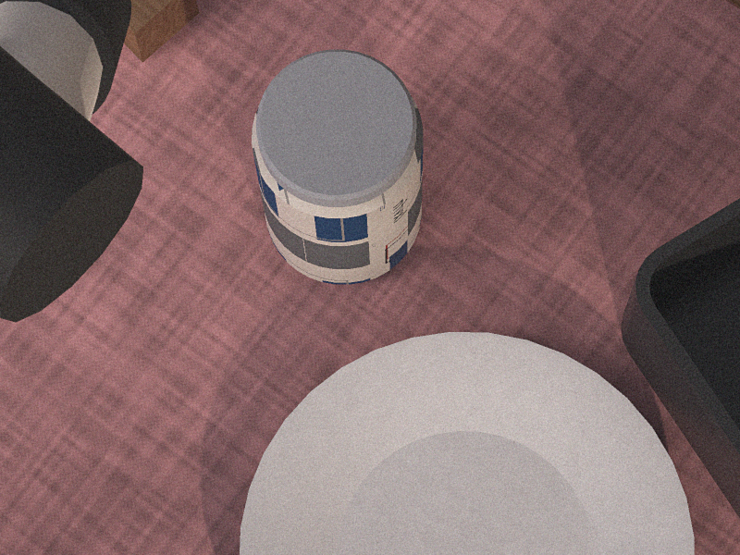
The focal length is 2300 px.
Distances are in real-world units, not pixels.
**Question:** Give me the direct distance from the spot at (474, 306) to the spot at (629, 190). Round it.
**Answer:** 11cm

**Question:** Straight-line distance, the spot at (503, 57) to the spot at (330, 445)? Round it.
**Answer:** 24cm

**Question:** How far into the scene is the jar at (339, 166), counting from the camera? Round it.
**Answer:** 111cm

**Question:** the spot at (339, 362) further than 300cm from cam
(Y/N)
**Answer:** N

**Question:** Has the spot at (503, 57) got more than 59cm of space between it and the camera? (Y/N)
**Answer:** Y

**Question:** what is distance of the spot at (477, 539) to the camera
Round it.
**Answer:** 120cm

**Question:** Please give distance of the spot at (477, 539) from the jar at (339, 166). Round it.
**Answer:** 22cm

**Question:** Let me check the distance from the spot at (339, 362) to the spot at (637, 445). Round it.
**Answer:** 17cm

